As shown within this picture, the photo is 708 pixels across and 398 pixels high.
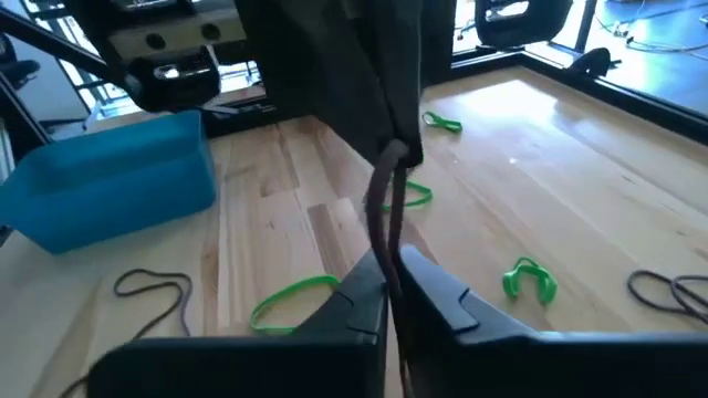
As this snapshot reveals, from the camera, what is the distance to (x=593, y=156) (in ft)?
1.23

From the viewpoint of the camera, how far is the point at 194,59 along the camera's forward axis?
0.14 m

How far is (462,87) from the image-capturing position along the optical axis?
0.56m

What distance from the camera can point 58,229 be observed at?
33.7cm

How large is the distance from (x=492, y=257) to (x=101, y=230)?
370 mm

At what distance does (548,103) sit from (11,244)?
65.1 centimetres

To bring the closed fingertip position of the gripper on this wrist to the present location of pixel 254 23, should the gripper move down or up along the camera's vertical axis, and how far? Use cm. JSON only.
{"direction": "up", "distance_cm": 7.5}

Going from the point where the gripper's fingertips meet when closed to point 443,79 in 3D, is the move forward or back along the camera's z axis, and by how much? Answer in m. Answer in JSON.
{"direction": "forward", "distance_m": 0.036}

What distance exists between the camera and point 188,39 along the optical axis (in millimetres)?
127

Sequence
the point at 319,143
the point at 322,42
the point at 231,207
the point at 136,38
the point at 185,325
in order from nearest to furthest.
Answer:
the point at 322,42, the point at 136,38, the point at 185,325, the point at 231,207, the point at 319,143

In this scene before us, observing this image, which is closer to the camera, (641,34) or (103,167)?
(103,167)

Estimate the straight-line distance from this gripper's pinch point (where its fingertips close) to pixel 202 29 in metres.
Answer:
0.10

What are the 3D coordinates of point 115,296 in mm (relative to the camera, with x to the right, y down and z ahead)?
(-207, 82, 298)

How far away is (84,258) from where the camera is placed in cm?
34.3

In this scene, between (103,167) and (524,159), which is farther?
(103,167)

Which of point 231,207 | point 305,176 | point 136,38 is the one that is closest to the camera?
point 136,38

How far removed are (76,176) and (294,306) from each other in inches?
13.48

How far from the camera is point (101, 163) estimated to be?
0.42m

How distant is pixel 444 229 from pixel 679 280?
0.17 metres

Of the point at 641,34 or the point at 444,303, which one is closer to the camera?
the point at 444,303

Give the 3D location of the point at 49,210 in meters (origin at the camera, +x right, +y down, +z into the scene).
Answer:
(-0.285, 0.010, 0.323)

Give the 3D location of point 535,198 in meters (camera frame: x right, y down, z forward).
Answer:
(0.163, -0.001, 0.334)

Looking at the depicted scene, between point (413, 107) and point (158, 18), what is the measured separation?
0.10 meters

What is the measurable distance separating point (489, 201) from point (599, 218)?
90 millimetres

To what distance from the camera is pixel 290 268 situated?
30.2 cm

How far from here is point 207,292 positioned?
0.955 ft

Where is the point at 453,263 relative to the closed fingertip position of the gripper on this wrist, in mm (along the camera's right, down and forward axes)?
(62, 33, 176)
